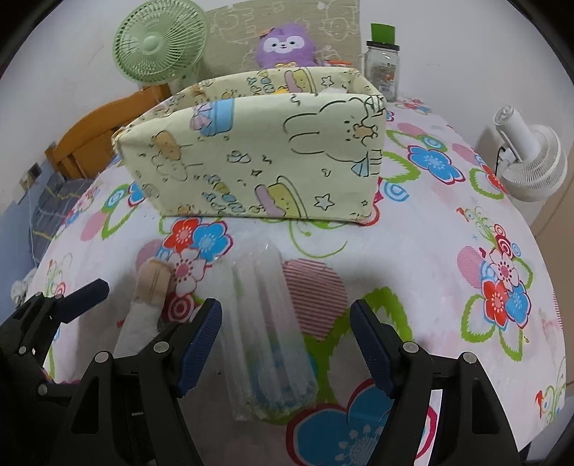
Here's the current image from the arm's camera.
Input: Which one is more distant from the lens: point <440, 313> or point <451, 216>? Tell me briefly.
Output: Probably point <451, 216>.
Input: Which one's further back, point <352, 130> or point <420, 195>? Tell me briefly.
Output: My answer is point <420, 195>.
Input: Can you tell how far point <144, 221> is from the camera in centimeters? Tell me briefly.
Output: Its depth is about 20.1 centimeters.
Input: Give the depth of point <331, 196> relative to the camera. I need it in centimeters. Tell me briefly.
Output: It's roughly 14.2 centimeters from the lens.
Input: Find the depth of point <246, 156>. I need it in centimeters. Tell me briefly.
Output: The camera is 12.6 centimeters from point <246, 156>.
